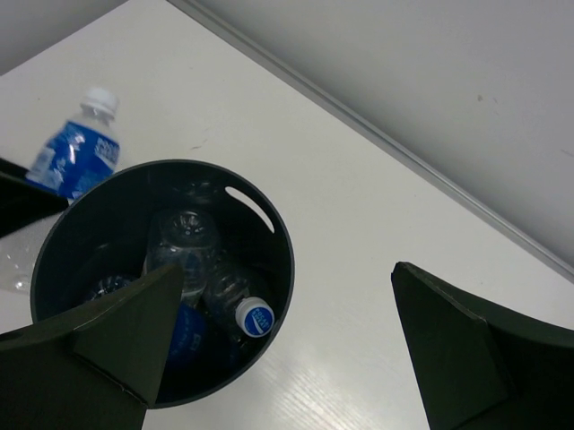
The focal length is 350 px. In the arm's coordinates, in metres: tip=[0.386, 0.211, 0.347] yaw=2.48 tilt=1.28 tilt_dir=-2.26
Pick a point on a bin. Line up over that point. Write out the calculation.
Bin: at (269, 296)
Spot straight below the gripper: (272, 322)
Offset right in the picture ≈ -0.002 m
Offset up in the picture ≈ 0.028 m
Picture right, in the arm's axes = (cos(yaw), sin(yaw)) = (cos(2.48), sin(2.48)) = (-0.789, 0.614)
Picture up, in the arm's axes = (-sin(yaw), cos(yaw)) = (-0.614, -0.789)
Move = offset right · picture right + offset up · picture up = -0.002 · (-0.789, 0.614) + 0.028 · (-0.614, -0.789) = (-0.016, -0.023) m
New position = tip + move = (0.386, 0.211) + (-0.016, -0.023) = (0.370, 0.188) m
Length of the move = √((-0.016)² + (-0.023)²) = 0.028 m
Already lined up (within 0.02 m)? 0.028 ≥ 0.02, so no
